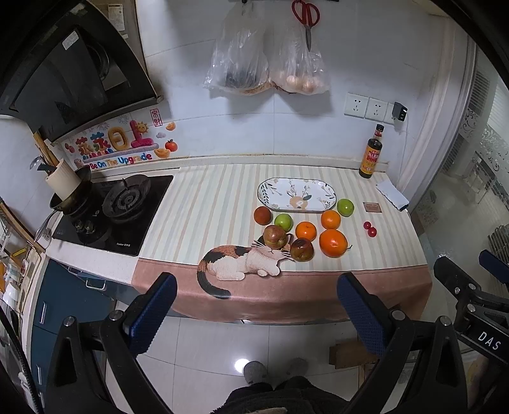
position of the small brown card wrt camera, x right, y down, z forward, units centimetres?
(42.7, -3.3, 62.2)
